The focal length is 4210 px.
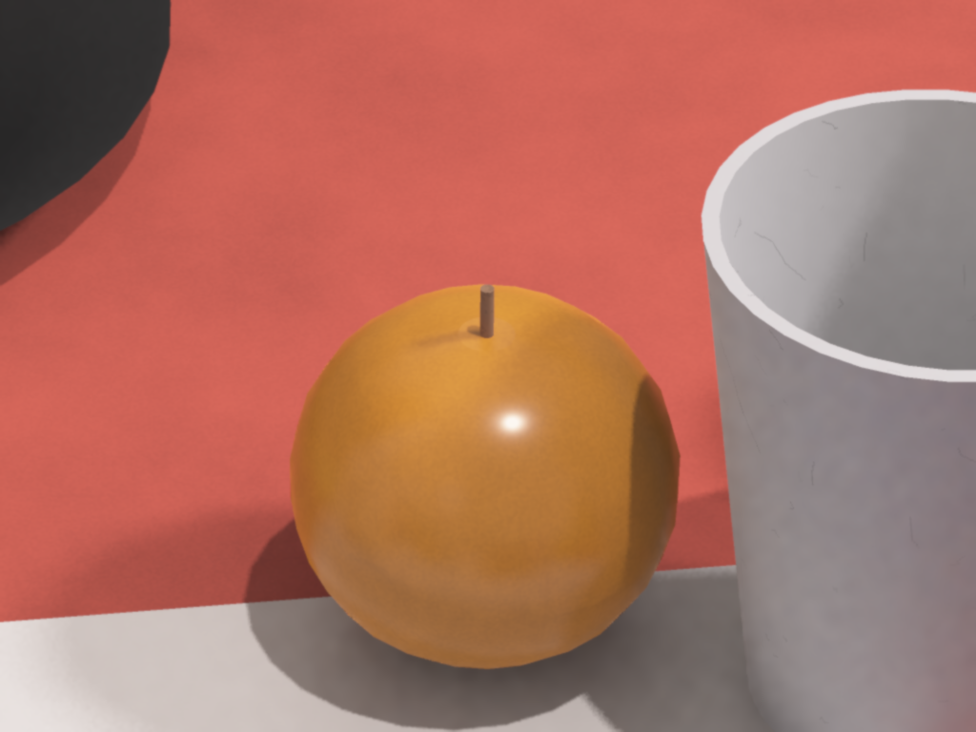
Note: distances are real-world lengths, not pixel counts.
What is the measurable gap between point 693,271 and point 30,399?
141 mm

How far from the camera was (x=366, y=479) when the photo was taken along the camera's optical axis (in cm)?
74.1

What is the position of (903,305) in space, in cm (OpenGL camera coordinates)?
(7.6, 1.1, -76.6)

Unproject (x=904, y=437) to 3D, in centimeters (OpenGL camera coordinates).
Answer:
(6.9, -1.2, -69.2)

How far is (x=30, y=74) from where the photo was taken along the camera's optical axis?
917 mm

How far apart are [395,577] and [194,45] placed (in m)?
0.232

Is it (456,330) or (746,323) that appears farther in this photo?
(456,330)

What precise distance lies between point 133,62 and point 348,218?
0.195ft

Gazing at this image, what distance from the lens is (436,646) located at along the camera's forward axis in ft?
2.470

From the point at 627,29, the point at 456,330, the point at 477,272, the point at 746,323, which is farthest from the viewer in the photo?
the point at 627,29

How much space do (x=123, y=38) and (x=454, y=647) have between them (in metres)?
0.216

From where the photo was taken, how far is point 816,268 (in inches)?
29.76

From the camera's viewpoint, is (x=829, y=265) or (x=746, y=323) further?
(x=829, y=265)

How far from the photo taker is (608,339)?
0.759 m

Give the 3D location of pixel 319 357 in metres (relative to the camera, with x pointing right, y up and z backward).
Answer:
(-0.034, 0.002, -0.854)

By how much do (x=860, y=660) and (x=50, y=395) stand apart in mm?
193

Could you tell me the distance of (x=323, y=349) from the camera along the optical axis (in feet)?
2.808

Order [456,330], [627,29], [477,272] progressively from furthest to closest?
1. [627,29]
2. [477,272]
3. [456,330]

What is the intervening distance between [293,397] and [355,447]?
0.101 m

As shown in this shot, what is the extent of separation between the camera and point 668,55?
3.088ft

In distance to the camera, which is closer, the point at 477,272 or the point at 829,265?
the point at 829,265

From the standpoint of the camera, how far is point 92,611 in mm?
792

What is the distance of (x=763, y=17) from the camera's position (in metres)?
0.954
